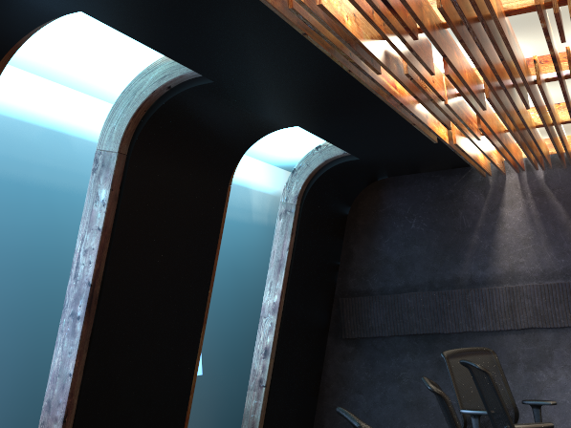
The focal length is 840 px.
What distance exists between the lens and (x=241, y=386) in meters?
9.62

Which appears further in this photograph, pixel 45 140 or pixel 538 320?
pixel 538 320

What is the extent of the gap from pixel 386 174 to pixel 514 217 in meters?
1.44

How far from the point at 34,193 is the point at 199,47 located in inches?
97.0

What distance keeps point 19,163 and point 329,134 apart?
8.38ft

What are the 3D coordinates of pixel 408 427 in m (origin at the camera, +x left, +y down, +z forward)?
(-1.32, 2.28, 9.54)

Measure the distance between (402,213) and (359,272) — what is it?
845 millimetres

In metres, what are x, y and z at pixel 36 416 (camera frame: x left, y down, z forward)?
(1.81, 1.46, 6.26)

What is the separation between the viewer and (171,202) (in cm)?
610

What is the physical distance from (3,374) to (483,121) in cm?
400

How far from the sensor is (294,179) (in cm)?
850

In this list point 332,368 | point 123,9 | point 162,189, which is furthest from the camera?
point 332,368

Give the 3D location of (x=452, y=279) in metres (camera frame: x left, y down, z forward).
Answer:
(-1.83, 0.70, 9.49)

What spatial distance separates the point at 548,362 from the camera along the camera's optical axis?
908 centimetres

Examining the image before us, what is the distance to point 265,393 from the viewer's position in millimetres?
8434

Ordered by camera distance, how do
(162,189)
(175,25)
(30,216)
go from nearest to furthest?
(175,25) < (162,189) < (30,216)

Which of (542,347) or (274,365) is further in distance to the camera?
(542,347)

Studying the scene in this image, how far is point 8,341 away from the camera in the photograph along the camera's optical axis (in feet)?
19.8

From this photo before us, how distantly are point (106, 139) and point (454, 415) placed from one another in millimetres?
2881

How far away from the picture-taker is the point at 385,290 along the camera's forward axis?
9.76m

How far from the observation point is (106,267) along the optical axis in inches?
215

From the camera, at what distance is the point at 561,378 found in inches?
355

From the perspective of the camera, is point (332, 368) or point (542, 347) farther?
point (332, 368)
